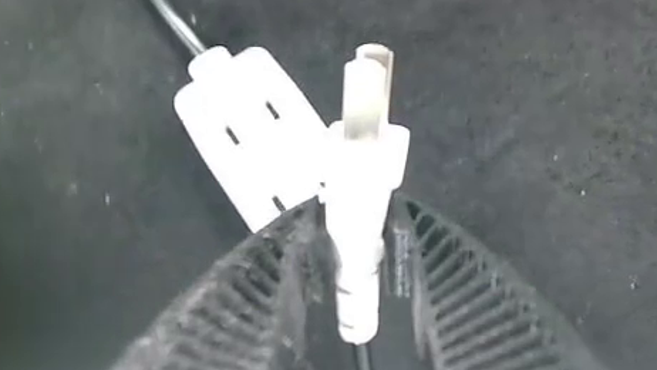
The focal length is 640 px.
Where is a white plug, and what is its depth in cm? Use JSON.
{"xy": [369, 148], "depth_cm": 11.3}
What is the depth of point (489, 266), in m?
0.104
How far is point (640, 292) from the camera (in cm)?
18.9
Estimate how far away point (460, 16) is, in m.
0.197
